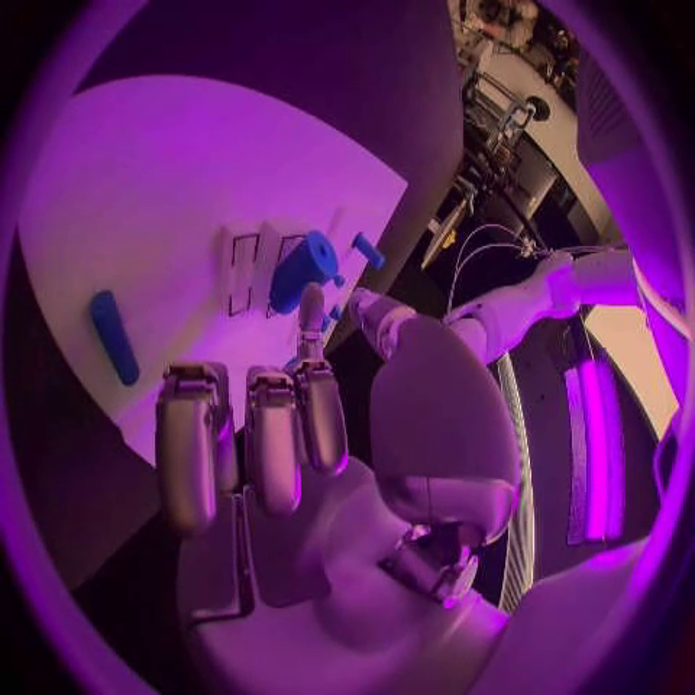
The camera depth at the surface at (225,265) is 0.112 metres.
The camera depth at the surface at (290,301) is 0.148 metres.
The camera depth at the surface at (215,272) is 0.112 metres.
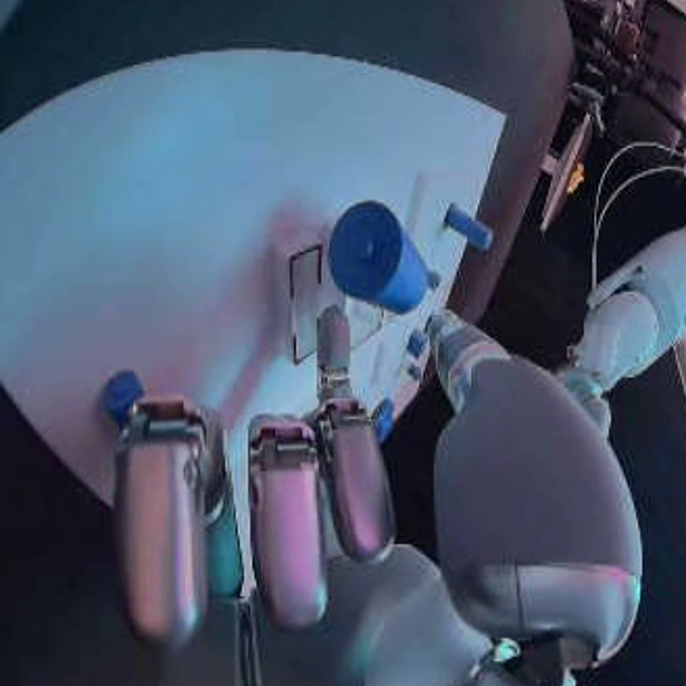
The camera depth at the surface at (236,353) is 0.136 metres.
The camera depth at the surface at (201,132) is 0.081 metres.
The camera depth at the surface at (292,317) is 0.138 metres.
